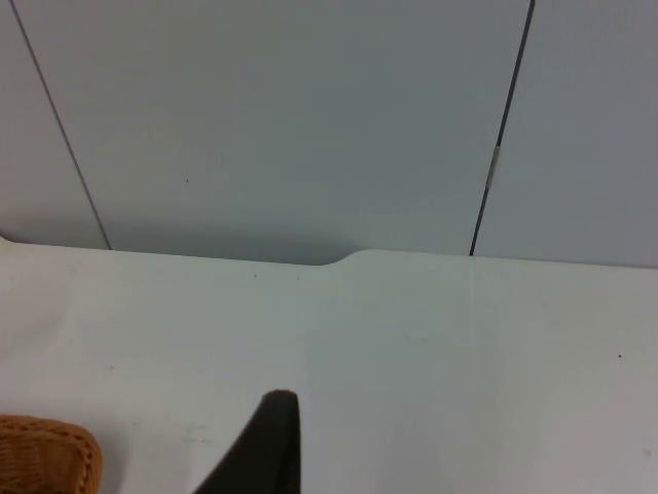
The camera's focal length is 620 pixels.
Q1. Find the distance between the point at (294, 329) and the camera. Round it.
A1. 62cm.

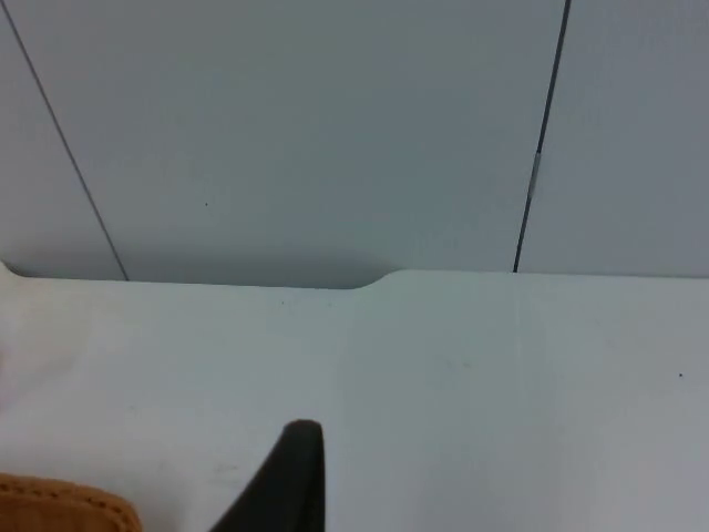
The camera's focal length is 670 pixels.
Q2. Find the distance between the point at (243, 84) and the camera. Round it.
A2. 53cm.

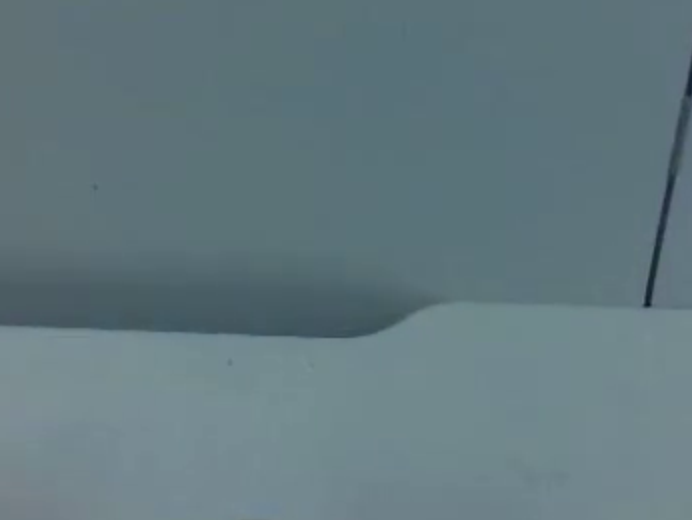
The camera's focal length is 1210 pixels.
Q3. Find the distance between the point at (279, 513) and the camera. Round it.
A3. 60cm.

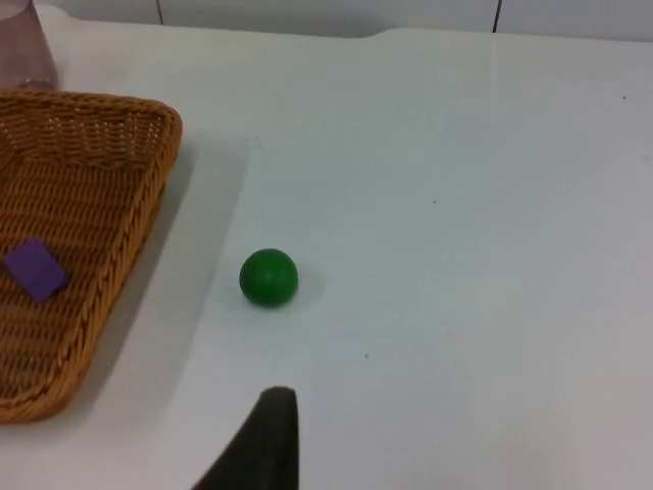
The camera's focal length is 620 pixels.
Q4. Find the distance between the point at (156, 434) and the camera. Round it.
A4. 41cm.

